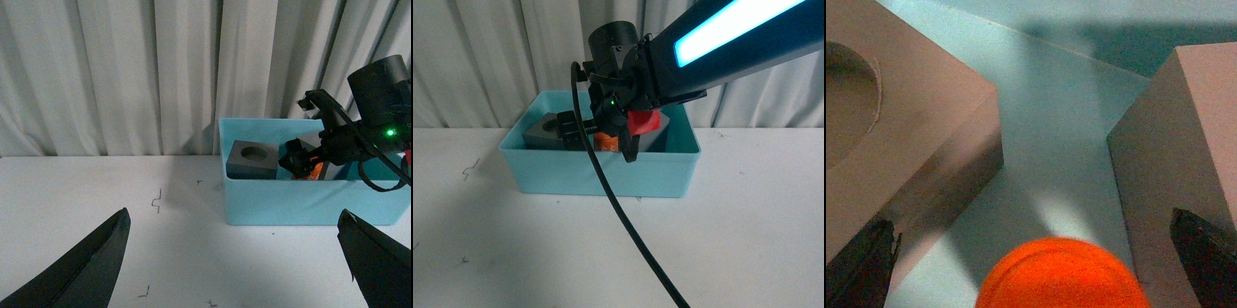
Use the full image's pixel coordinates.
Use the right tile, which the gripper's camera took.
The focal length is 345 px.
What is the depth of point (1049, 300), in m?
0.082
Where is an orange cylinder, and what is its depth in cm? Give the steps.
Position in the image: (1063, 302)
Endpoints: (979, 293), (1143, 293)
Apparent size = 1143 - 979 = 164 px
True size ≈ 4.1 cm
Depth = focal length * true size / apparent size = 345 * 4.1 / 164 = 8.6 cm
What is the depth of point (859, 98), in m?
0.115
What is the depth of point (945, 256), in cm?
16.5
